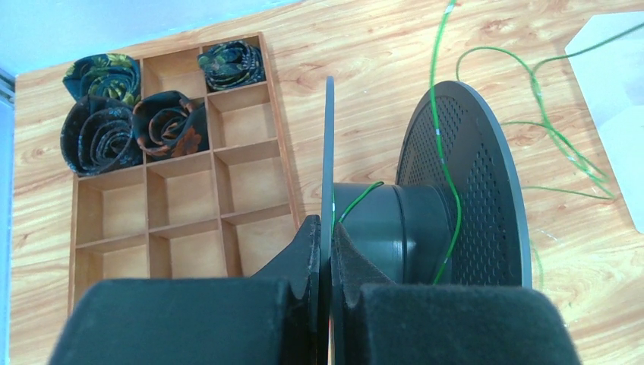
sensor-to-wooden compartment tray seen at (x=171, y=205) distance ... 429 mm
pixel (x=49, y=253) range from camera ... 417 mm
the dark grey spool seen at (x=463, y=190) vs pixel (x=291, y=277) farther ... the dark grey spool seen at (x=463, y=190)
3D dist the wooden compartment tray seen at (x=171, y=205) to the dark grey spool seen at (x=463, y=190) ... 390 mm
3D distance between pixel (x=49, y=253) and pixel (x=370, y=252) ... 463 mm
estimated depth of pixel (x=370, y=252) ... 158 mm
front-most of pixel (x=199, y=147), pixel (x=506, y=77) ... pixel (x=199, y=147)
